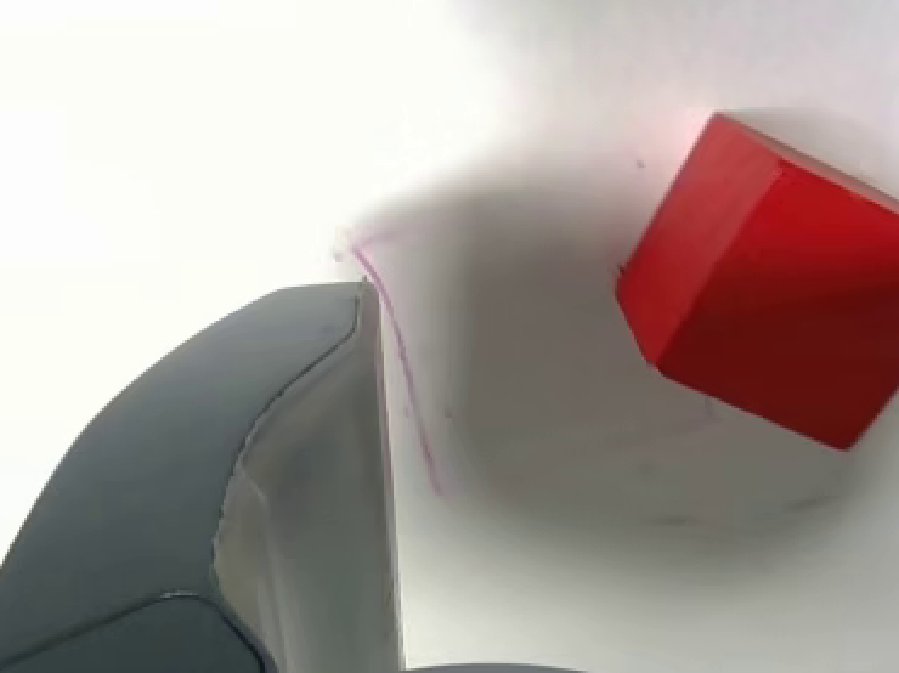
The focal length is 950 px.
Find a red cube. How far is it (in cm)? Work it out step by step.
Pixel: (788, 292)
Endpoints: (728, 402), (856, 181)
Apparent size = sqrt((856 - 728)**2 + (402 - 181)**2) = 255 px
Real size ~ 4.0 cm
Distance from the camera = focal length * real size / apparent size = 950 * 4.0 / 255 = 14.9 cm
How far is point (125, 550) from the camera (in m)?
0.080
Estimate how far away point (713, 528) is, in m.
0.219
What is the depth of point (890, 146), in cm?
18.0
